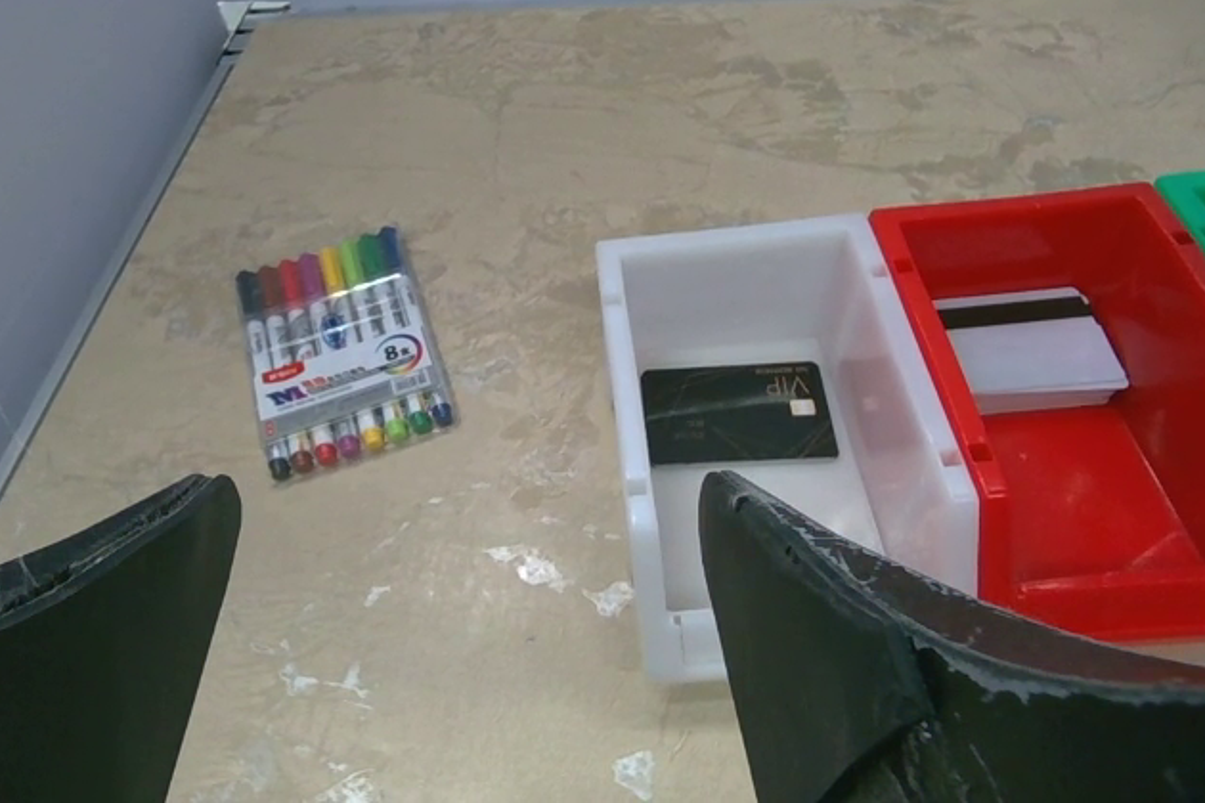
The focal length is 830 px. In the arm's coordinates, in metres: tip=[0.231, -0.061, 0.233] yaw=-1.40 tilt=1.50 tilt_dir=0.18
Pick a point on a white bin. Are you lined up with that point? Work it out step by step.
White bin: at (750, 295)
Where the gripper would land if lowered vertically: (568, 760)
Error right in the image ≈ 0.098 m
Error up in the image ≈ 0.184 m
Image right, in the arm's axes = (cos(yaw), sin(yaw)) = (cos(-1.40), sin(-1.40)) = (0.170, -0.985)
Image up, in the arm's axes = (-sin(yaw), cos(yaw)) = (0.985, 0.170)
Move = error right × image right + error up × image up = 0.098 × (0.170, -0.985) + 0.184 × (0.985, 0.170) = (0.198, -0.065) m
Goal = tip + move = (0.231, -0.061) + (0.198, -0.065) = (0.429, -0.126) m
Length of the move = √(0.198² + (-0.065)²) = 0.208 m
Lined up (within 0.02 m)? 0.208 ≥ 0.02, so no
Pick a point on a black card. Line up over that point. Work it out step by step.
Black card: at (729, 412)
Where the gripper would land if lowered vertically: (568, 760)
Error right in the image ≈ 0.085 m
Error up in the image ≈ 0.149 m
Image right, in the arm's axes = (cos(yaw), sin(yaw)) = (cos(-1.40), sin(-1.40)) = (0.170, -0.985)
Image up, in the arm's axes = (-sin(yaw), cos(yaw)) = (0.985, 0.170)
Move = error right × image right + error up × image up = 0.085 × (0.170, -0.985) + 0.149 × (0.985, 0.170) = (0.161, -0.058) m
Goal = tip + move = (0.231, -0.061) + (0.161, -0.058) = (0.392, -0.119) m
Length of the move = √(0.161² + (-0.058)²) = 0.171 m
Lined up to begin with (within 0.02 m)? 0.171 ≥ 0.02, so no
